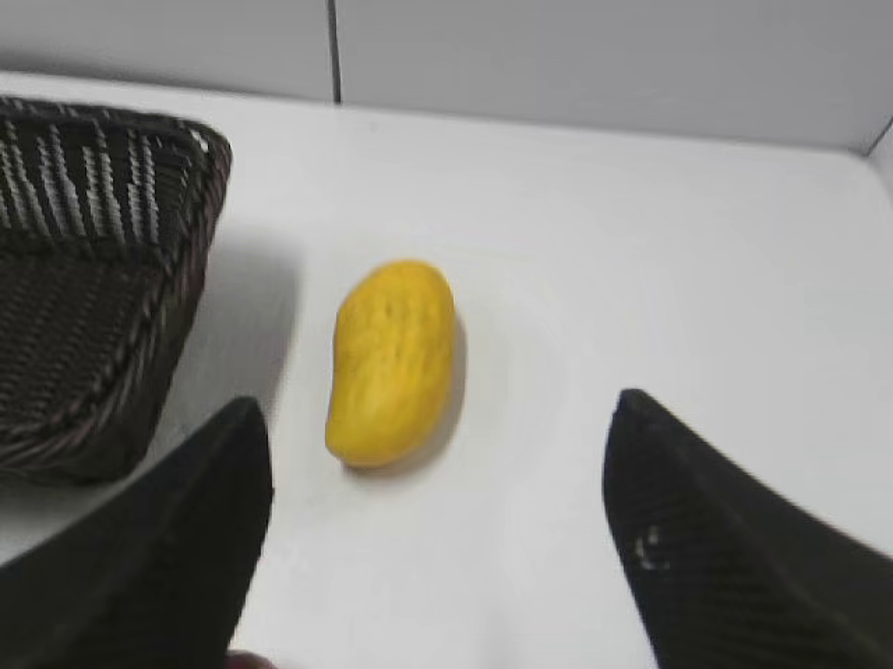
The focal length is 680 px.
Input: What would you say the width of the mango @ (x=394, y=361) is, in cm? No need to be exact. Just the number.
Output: 6
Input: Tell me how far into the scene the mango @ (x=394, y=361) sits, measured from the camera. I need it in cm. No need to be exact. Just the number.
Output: 32
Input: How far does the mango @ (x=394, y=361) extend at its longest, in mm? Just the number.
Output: 106
